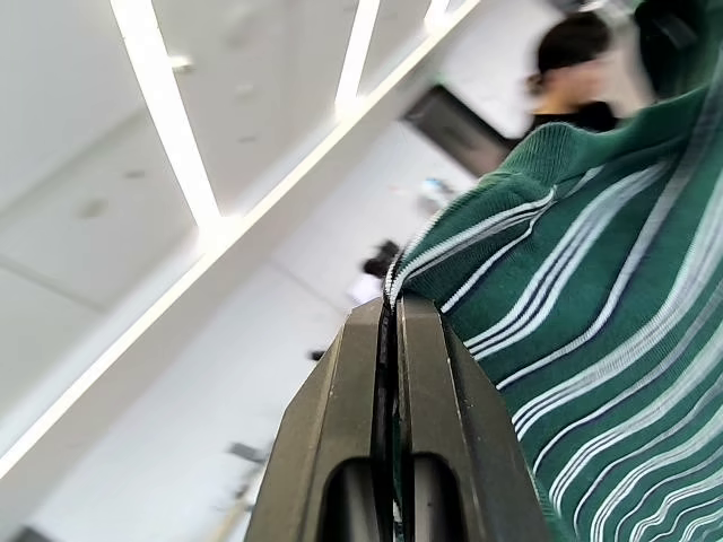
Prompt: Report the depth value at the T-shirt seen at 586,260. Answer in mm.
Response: 109 millimetres

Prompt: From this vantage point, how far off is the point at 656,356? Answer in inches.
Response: 4.6 inches

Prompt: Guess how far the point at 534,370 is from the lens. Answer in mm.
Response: 111 millimetres

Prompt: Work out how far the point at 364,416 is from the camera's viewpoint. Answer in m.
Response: 0.060 metres

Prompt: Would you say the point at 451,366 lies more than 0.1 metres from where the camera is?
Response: no

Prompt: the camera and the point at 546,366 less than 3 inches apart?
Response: no

